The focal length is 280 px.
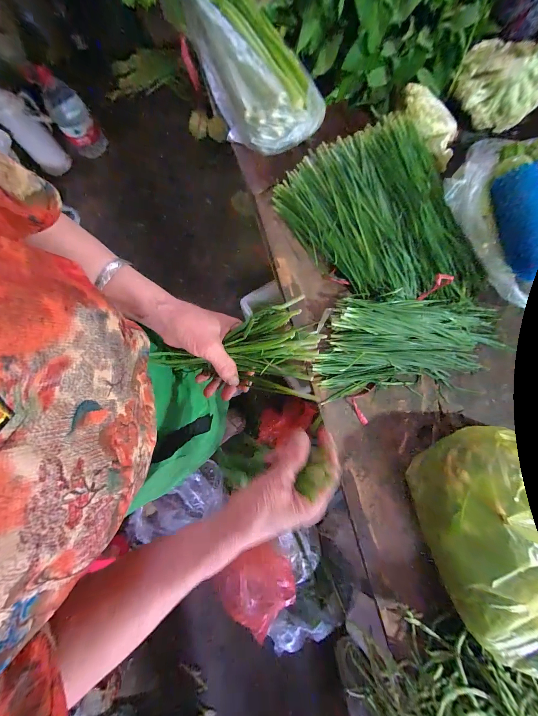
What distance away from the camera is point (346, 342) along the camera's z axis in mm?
467

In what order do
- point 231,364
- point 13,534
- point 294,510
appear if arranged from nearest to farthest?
1. point 13,534
2. point 294,510
3. point 231,364

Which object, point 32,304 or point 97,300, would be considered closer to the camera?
point 32,304

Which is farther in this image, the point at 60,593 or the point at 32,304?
the point at 60,593

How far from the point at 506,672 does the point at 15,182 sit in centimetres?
82.4

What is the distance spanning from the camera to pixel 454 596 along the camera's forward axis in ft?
1.258

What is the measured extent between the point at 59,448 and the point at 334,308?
1.372ft

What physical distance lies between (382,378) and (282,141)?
460 millimetres

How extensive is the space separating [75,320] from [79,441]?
8.5 cm

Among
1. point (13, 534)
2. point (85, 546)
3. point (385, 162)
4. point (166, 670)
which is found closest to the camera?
point (13, 534)

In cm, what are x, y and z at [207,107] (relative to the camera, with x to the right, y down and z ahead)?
(-12.4, -50.4, 55.7)

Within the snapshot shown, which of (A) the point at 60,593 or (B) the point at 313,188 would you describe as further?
(B) the point at 313,188

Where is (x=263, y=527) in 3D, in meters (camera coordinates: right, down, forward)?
(-0.005, 0.161, 0.264)

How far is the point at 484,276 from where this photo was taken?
0.501 metres

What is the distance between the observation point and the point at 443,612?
43.4 centimetres

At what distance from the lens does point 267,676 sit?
3.344 ft

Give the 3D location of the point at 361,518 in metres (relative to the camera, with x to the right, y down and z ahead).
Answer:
(0.160, 0.279, 0.480)

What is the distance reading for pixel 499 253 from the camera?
0.480 meters

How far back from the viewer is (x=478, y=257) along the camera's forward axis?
0.491 m

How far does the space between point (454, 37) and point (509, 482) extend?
2.402 ft

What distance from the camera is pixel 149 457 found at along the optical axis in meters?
0.274

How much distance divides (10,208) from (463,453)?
23.68 inches

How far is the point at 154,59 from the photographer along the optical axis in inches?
22.96
